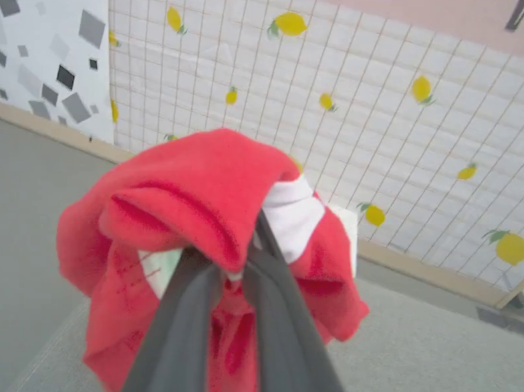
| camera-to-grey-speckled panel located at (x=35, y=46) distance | 86.6 cm |
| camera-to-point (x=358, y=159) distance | 83.8 cm |
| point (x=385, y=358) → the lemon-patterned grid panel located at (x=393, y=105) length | 56.7 cm |
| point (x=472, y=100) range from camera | 70.8 cm |
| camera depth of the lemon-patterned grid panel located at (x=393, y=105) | 74.9 cm |
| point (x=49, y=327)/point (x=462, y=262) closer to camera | point (x=49, y=327) |
